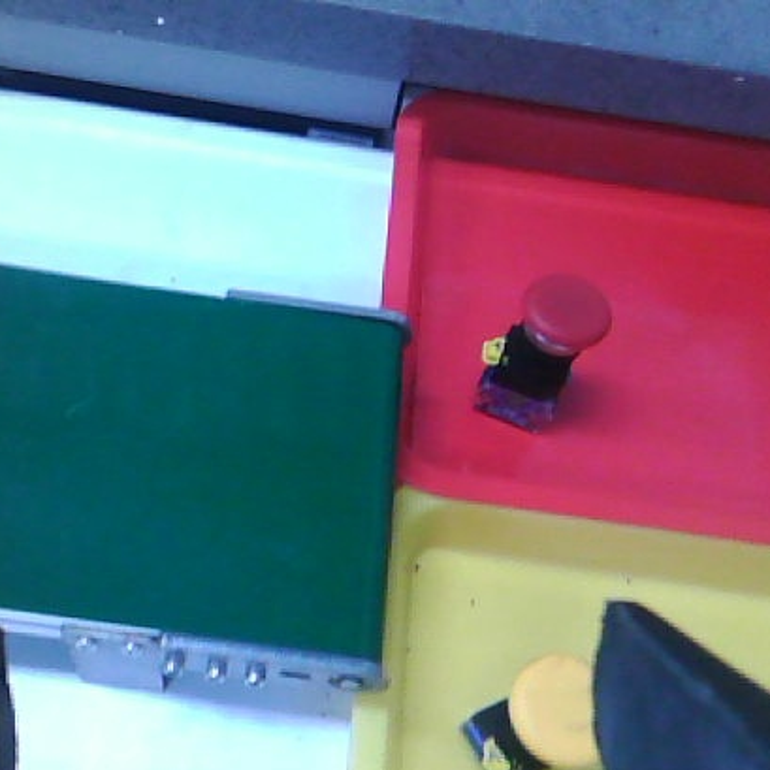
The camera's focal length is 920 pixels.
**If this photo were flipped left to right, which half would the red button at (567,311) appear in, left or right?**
Left

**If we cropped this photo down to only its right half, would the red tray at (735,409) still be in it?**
Yes

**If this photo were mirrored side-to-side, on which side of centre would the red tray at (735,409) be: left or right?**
Left

